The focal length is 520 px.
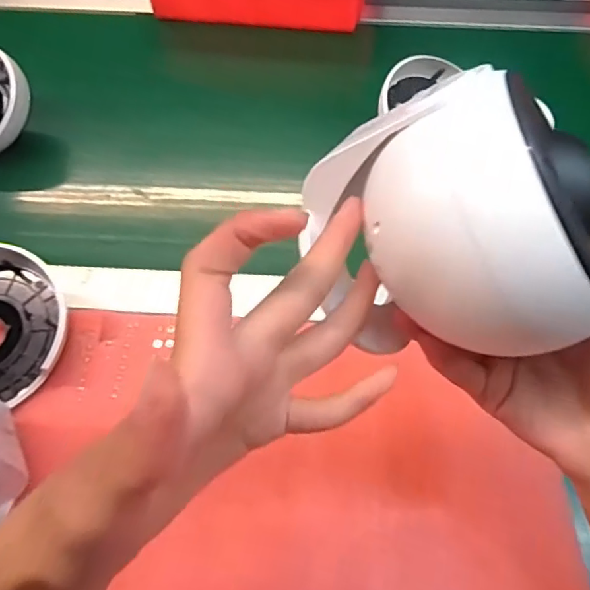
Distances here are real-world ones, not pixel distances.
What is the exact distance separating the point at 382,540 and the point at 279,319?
210 millimetres

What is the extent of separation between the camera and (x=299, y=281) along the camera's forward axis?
0.651ft

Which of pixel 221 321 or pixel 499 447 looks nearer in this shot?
pixel 221 321

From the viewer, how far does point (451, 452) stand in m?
0.347

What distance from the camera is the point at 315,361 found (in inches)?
8.35

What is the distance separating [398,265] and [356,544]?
0.214 meters

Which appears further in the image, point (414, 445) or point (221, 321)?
point (414, 445)

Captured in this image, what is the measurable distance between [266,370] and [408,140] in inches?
3.91

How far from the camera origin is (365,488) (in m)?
0.353

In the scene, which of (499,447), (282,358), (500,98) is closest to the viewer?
(500,98)

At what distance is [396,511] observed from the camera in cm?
34.7

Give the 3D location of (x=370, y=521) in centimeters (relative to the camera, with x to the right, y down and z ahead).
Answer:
(4.9, 13.3, 34.8)

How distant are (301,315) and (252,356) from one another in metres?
0.027

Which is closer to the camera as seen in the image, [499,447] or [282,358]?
[282,358]

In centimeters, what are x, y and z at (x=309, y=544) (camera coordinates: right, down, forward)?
(1.3, 14.3, 34.9)

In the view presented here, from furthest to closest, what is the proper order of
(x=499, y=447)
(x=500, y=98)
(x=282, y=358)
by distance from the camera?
(x=499, y=447) > (x=282, y=358) > (x=500, y=98)

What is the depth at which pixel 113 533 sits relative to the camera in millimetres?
158

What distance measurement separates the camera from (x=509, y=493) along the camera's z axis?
333 mm

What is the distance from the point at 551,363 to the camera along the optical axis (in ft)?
0.827

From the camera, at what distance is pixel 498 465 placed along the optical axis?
0.338 meters

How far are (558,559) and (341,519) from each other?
0.415ft

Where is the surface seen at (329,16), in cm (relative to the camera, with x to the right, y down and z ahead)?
(4.3, -34.6, 59.7)

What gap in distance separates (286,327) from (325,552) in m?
0.204
